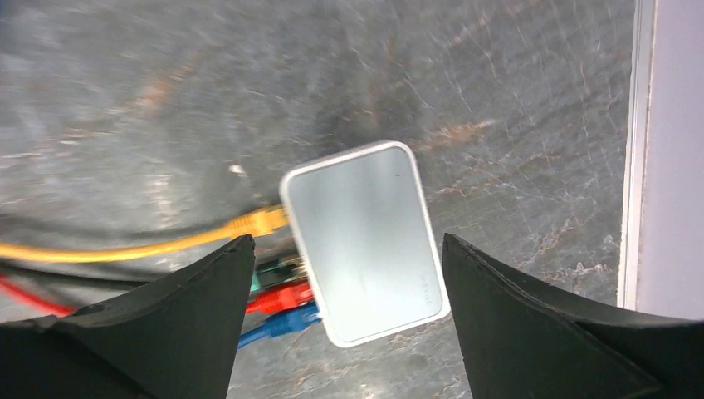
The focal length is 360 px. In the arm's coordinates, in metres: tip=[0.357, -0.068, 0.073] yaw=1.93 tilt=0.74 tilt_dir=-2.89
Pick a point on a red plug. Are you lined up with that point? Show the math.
Red plug: pixel (289, 295)
Going straight down, the gripper lands at: (341, 223)
Gap right in the picture ≈ -0.029 m
Gap up in the picture ≈ -0.043 m
Picture right, in the arm's axes = (cos(yaw), sin(yaw)) = (cos(1.93), sin(1.93)) = (-0.352, 0.936)
Picture up, in the arm's axes = (-sin(yaw), cos(yaw)) = (-0.936, -0.352)
Move = gap right × picture right + gap up × picture up = -0.029 × (-0.352, 0.936) + (-0.043) × (-0.936, -0.352) = (0.050, -0.012) m
Goal = tip + move = (0.357, -0.068) + (0.050, -0.012) = (0.407, -0.080) m
Length of the move = √(0.050² + (-0.012)²) = 0.051 m
Lined up (within 0.02 m)? 0.051 ≥ 0.02, so no
